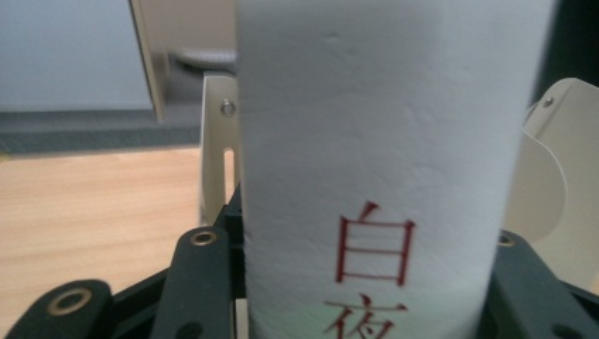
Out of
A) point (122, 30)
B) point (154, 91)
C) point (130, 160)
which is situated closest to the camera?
point (130, 160)

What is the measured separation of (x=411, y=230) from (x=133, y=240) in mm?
286

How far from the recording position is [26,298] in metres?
0.231

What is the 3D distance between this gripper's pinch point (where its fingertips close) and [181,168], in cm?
28.4

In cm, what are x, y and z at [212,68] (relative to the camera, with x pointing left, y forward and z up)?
(48.7, 171.0, 56.6)

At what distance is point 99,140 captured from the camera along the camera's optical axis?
4.060 feet

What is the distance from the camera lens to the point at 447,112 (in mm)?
48

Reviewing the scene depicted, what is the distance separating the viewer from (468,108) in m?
0.048

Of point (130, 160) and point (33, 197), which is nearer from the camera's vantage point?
point (33, 197)

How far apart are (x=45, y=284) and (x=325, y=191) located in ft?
0.948

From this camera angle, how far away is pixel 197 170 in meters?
0.359

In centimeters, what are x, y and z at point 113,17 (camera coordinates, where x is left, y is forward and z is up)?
(66.8, 109.2, 54.7)

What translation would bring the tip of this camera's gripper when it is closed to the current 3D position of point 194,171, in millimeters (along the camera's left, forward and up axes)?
(132, 243, 5)

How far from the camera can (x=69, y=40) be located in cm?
110.8

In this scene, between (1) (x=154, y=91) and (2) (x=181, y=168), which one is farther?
(1) (x=154, y=91)

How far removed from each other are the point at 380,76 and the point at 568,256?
1.105ft

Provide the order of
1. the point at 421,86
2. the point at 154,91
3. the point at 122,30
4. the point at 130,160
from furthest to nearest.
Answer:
1. the point at 154,91
2. the point at 122,30
3. the point at 130,160
4. the point at 421,86

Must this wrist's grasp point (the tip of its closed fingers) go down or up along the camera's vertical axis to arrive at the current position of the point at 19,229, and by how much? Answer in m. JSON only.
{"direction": "down", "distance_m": 0.046}

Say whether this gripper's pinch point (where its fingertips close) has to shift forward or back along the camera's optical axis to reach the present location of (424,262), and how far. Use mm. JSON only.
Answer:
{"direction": "back", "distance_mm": 55}

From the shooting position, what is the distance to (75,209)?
295 mm

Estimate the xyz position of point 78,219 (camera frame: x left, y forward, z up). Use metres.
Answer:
(0.209, 0.287, -0.047)

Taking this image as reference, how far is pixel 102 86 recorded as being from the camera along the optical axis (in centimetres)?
125.0

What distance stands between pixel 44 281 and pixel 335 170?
11.56 inches

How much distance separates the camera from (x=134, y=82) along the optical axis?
1.271m

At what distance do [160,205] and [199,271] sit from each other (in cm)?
27.7

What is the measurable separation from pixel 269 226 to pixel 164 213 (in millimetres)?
279
